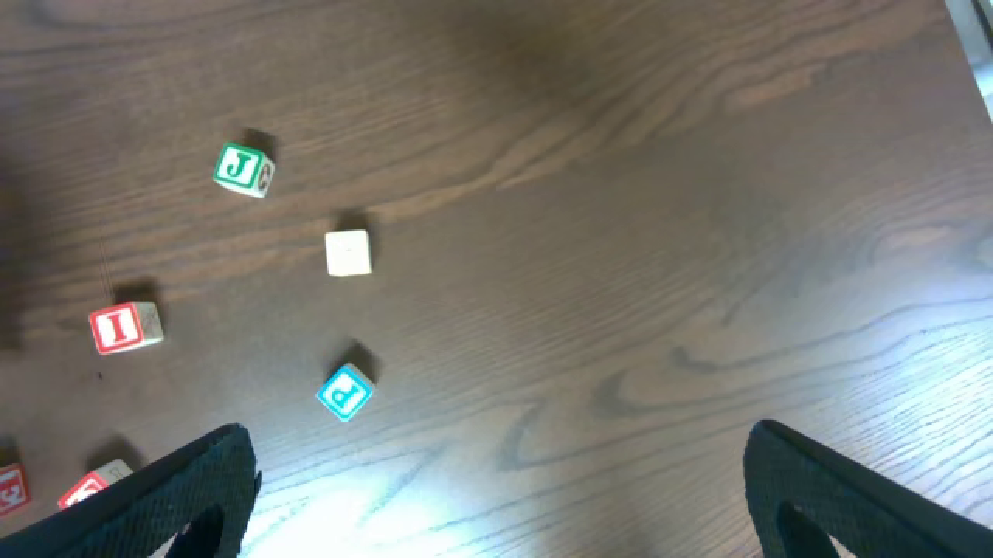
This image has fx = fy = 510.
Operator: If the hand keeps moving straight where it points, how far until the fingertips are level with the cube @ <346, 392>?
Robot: 22.7 cm
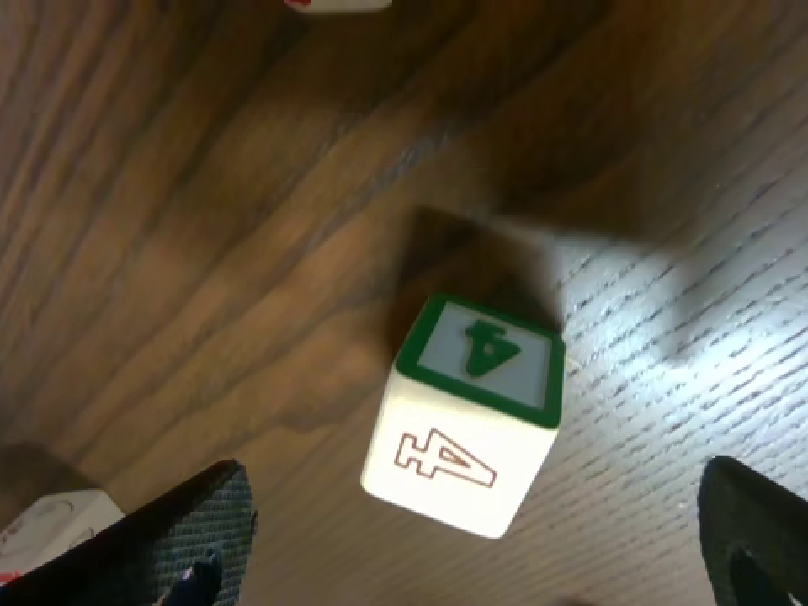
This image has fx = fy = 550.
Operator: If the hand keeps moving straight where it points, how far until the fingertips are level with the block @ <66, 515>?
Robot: 5.1 cm
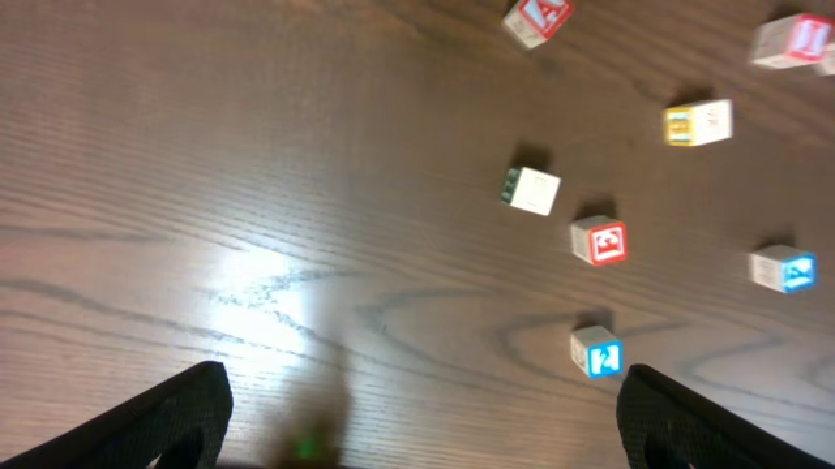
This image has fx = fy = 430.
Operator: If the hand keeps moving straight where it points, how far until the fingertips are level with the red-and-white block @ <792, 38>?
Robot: 27.3 cm
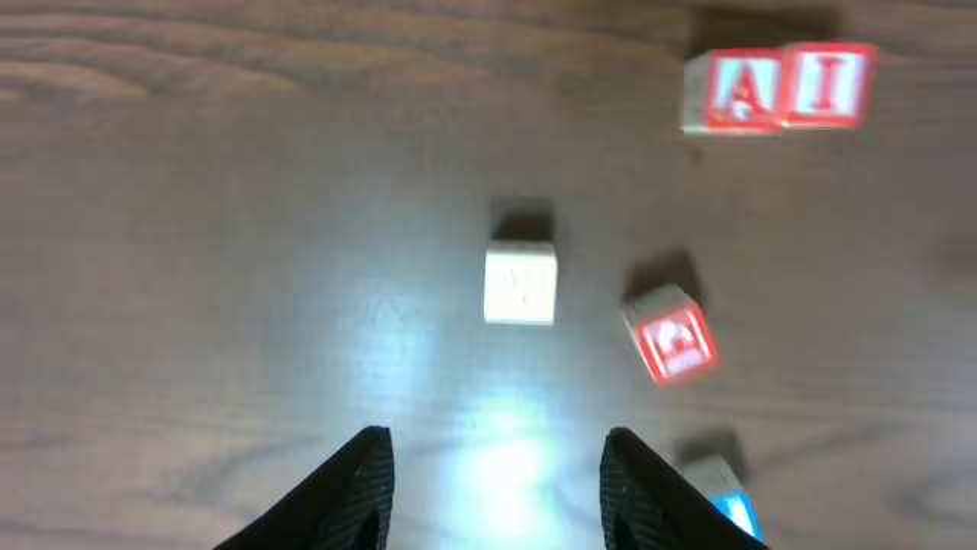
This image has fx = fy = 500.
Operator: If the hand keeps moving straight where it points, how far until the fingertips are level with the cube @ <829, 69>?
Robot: 13.4 cm
